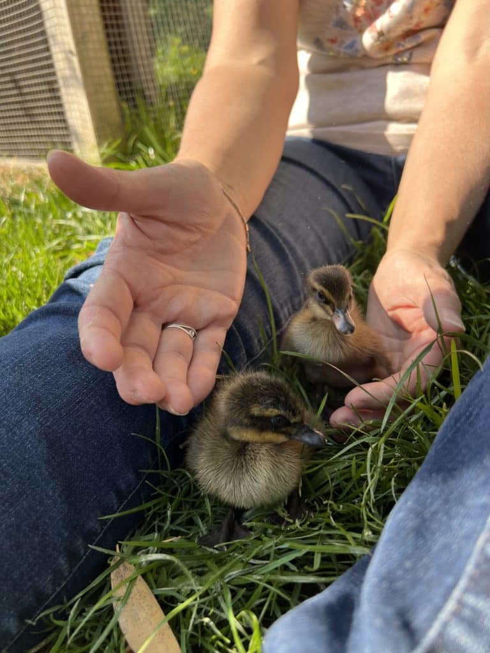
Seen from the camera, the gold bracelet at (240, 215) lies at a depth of 0.556 meters.
